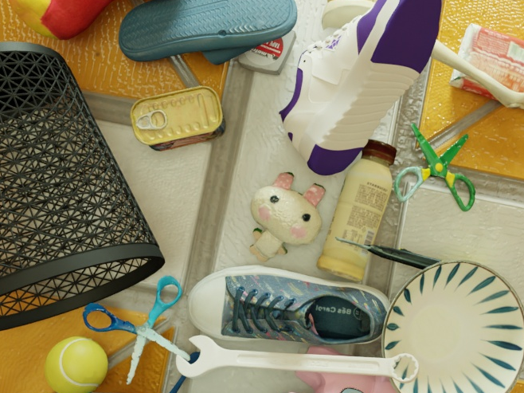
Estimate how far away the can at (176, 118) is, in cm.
83.6
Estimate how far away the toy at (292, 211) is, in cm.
84.7
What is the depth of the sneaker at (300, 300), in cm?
80.9
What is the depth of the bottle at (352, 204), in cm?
84.8
